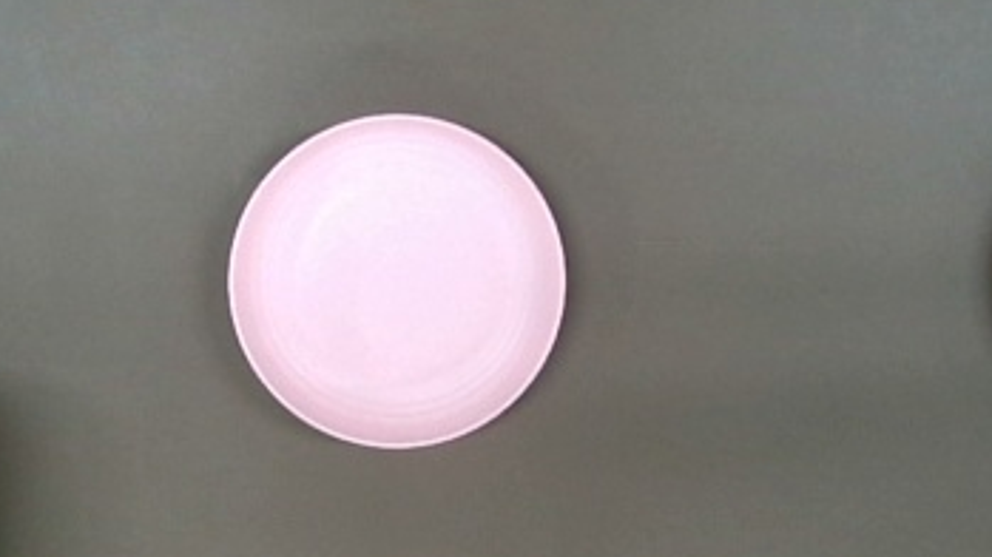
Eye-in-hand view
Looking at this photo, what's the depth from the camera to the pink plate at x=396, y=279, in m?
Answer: 0.675
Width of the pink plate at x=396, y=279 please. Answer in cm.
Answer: 20.3
